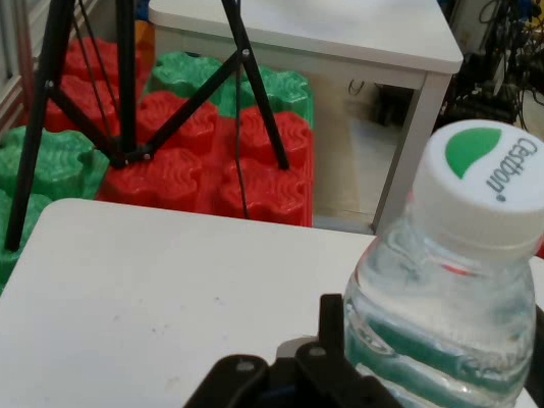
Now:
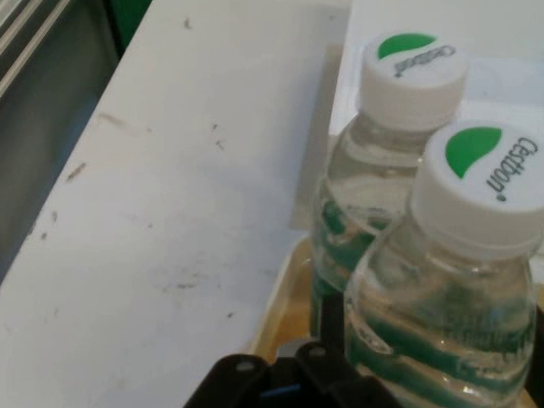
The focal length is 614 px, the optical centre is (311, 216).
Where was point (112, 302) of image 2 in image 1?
out of view
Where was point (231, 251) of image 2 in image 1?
out of view
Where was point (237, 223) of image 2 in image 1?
out of view
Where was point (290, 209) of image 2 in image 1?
out of view
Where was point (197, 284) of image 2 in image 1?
out of view
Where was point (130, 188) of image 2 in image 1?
out of view
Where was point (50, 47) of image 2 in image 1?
out of view
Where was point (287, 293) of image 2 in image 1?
out of view
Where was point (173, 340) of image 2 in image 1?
out of view
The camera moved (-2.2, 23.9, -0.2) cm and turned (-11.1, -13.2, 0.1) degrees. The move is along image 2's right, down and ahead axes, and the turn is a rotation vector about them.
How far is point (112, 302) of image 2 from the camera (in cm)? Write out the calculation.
In image 1: out of view, so can't triangulate
Depth by eye ~ 35.6 cm
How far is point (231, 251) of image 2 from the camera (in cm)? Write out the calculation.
In image 1: out of view, so can't triangulate
Depth by eye ~ 38.1 cm
